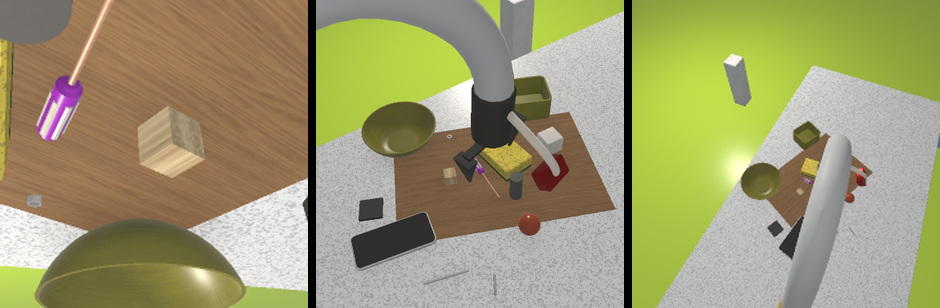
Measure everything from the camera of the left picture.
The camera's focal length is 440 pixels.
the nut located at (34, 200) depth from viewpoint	11.7 inches.
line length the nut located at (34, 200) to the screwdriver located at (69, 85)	5.0 inches.
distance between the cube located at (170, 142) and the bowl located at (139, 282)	9.2 inches.
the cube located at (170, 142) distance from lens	8.6 inches.
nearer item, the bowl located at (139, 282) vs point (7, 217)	Point (7, 217).
